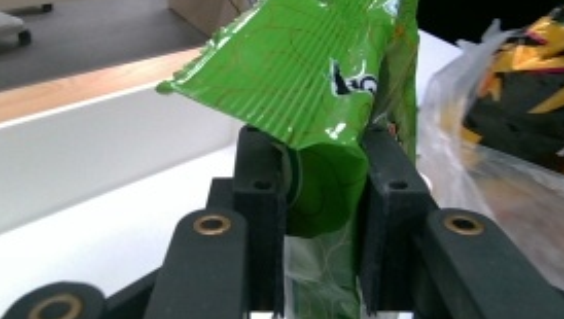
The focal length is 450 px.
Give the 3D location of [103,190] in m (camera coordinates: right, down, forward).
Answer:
(-0.138, 0.024, 0.342)

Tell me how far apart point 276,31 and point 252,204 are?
3.5 centimetres

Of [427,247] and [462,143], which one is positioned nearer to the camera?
[427,247]

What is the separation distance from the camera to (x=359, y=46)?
3.58 inches

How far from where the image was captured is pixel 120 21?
1978mm

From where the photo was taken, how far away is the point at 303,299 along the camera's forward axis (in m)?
0.099

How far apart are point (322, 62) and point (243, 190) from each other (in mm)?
29

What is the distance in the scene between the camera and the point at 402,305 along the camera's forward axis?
0.083m

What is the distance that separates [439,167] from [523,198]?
5.3 cm

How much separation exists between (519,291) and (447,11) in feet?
4.709

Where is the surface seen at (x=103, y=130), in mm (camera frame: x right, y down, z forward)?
(-129, -21, 318)

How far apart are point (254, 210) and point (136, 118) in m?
0.278

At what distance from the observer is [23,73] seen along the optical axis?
1.563m

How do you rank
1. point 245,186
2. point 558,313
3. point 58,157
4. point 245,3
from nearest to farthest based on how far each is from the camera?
1. point 558,313
2. point 245,186
3. point 58,157
4. point 245,3

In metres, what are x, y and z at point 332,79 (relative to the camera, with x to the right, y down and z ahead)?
(0.009, -0.015, 0.083)

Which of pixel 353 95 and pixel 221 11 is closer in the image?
pixel 353 95

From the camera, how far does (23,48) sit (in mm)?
1696

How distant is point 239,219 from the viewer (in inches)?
2.86

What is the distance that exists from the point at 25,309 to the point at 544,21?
0.972 feet

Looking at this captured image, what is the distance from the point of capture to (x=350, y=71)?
8.6 cm

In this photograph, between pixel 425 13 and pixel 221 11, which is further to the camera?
pixel 221 11

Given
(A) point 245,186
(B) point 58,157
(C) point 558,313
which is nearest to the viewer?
(C) point 558,313

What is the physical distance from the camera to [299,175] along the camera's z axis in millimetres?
82
